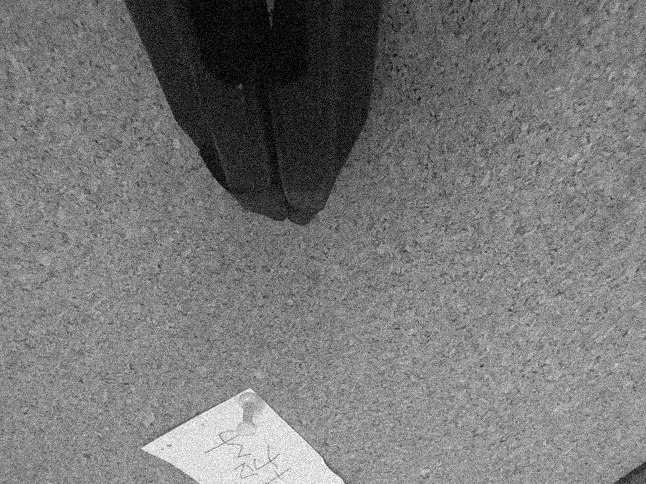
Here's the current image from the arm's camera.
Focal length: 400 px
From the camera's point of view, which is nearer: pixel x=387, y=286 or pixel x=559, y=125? pixel x=559, y=125
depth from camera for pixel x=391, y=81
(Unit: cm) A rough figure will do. 10
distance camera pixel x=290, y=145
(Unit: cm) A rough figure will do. 6
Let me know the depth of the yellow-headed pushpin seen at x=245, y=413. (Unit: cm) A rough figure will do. 14
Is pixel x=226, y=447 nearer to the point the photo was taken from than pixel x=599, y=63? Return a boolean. false
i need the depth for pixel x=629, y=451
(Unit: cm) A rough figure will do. 16
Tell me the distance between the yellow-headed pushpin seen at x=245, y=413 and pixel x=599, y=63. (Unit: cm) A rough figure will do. 15
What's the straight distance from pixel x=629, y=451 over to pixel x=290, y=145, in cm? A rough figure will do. 20
